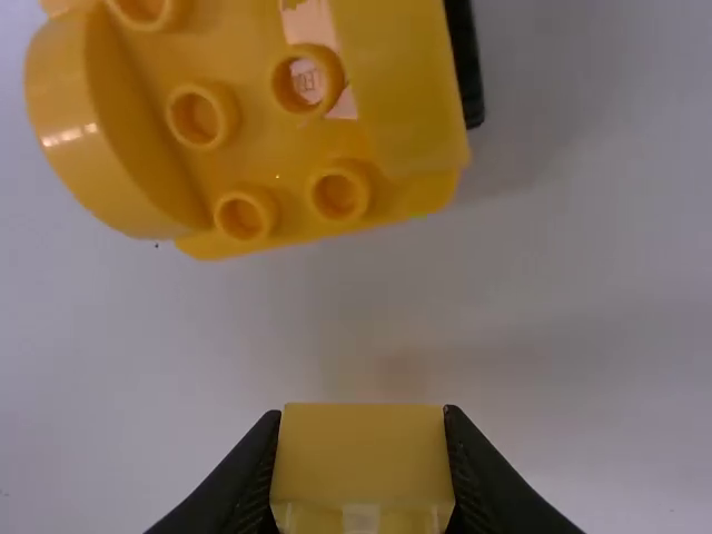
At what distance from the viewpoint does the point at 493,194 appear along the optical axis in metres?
0.08

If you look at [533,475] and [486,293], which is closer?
[486,293]

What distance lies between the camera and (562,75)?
0.07m

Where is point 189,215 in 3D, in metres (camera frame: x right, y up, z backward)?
(-0.025, 0.009, -0.066)

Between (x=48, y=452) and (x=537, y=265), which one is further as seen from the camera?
(x=48, y=452)

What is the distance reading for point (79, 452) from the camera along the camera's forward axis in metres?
0.16

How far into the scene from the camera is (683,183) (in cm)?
7.6

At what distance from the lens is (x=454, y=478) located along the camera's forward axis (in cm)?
7.8

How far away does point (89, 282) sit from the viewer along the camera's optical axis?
111 millimetres

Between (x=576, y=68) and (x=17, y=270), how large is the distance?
13.6 cm

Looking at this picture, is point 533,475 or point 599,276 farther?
point 533,475

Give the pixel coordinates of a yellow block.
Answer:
(362,456)

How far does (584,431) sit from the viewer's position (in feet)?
0.36

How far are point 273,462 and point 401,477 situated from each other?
0.079 feet

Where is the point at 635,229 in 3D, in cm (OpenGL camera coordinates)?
(5.3, 0.8, -8.2)

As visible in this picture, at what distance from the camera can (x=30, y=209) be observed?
102mm

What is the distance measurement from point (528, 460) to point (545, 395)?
0.03 meters

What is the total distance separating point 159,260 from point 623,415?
4.68 inches
